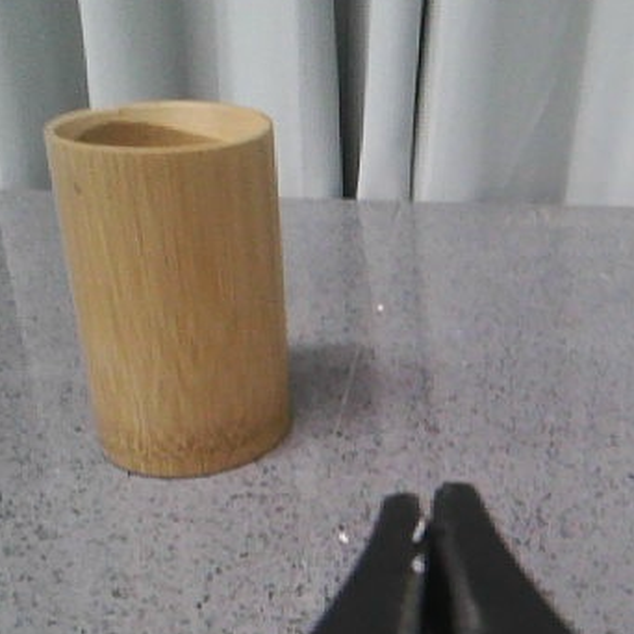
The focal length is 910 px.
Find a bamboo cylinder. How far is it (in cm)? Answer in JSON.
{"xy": [164, 186], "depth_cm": 29.8}
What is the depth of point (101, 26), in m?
0.652
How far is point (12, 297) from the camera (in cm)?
51.3
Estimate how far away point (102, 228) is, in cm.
30.7
